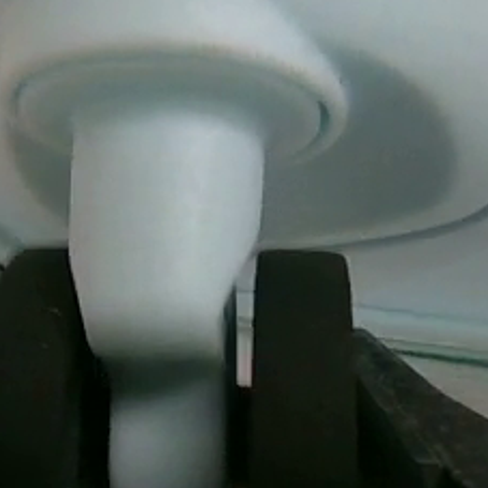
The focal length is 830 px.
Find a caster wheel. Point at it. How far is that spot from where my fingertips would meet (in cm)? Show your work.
Where the fingertips would meet: pixel (179, 338), depth ≈ 14.9 cm
Caster wheel: pixel (302, 452), depth ≈ 9.4 cm
Forward = object depth - fingertip depth = 9.4 - 14.9 = -5.5 cm
Right of the fingertips ≈ 1.6 cm
Down from the fingertips ≈ 0.7 cm
Straight-line distance = √(forward² + right² + down²) = √((-5.5)² + 1.6² + 0.7²) = 5.8 cm
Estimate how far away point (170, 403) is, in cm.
10.5
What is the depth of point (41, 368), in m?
0.10
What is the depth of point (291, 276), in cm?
10.7
